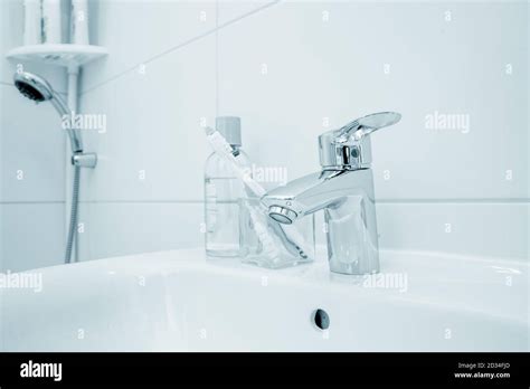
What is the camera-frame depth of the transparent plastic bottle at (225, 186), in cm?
54.4
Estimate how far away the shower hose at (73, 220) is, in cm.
93.4
